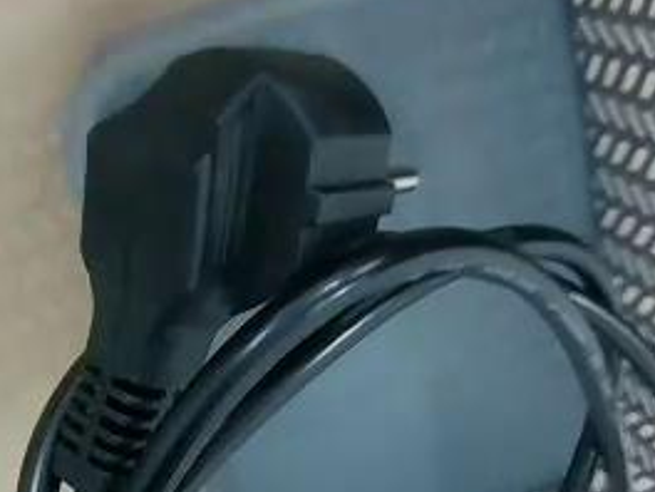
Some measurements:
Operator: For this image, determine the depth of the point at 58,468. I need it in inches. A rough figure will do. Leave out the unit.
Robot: 5
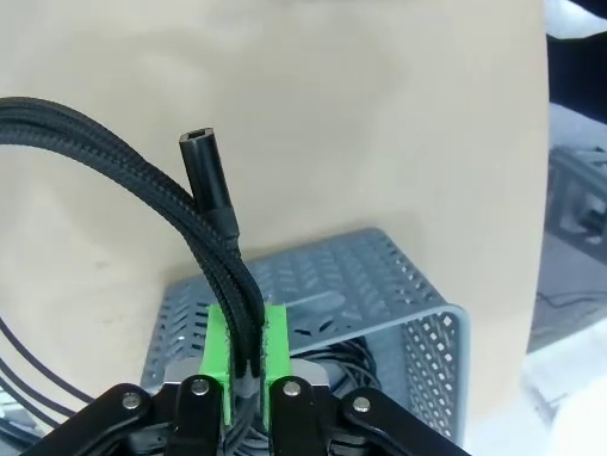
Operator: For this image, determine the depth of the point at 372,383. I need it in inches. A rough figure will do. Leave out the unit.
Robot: 16
